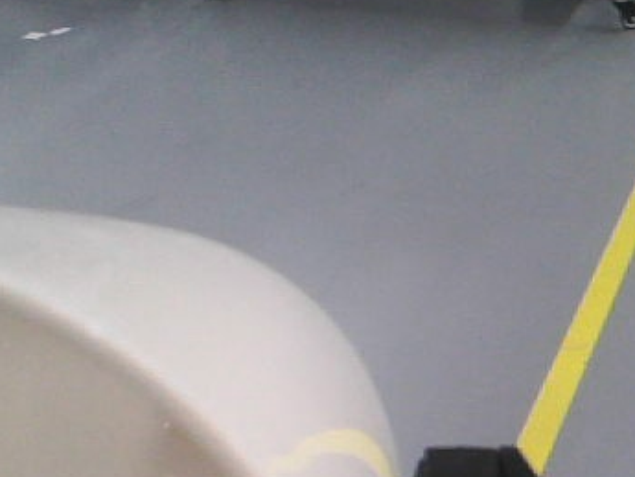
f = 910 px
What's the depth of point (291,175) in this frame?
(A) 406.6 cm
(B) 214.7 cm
B
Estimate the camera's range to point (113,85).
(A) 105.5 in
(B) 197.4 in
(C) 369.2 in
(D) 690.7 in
A
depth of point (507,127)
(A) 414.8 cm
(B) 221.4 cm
B
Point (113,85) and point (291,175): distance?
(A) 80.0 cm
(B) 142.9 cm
A
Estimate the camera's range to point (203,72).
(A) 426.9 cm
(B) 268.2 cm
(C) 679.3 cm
B
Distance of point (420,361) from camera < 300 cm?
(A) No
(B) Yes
B
